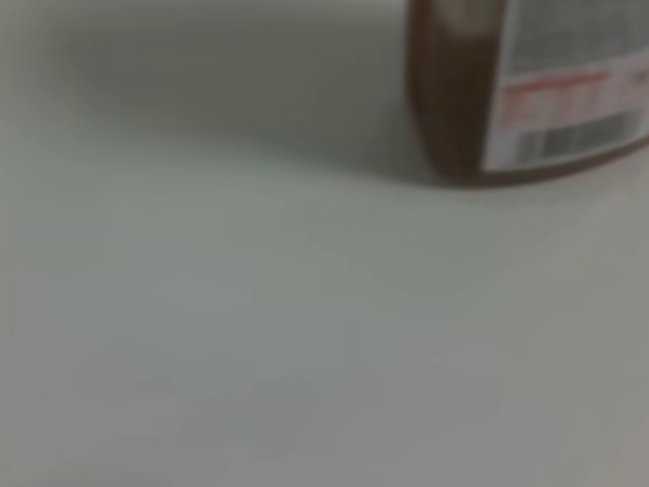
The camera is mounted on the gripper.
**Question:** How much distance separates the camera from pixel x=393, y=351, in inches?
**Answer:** 8.7 inches

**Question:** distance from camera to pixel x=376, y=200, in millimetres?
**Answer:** 239 millimetres

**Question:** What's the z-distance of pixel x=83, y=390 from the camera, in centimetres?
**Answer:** 21.3 centimetres

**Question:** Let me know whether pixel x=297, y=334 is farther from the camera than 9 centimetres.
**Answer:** Yes

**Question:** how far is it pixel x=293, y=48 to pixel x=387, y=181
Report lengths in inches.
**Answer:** 1.6 inches

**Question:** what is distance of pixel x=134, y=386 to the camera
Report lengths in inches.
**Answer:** 8.4 inches

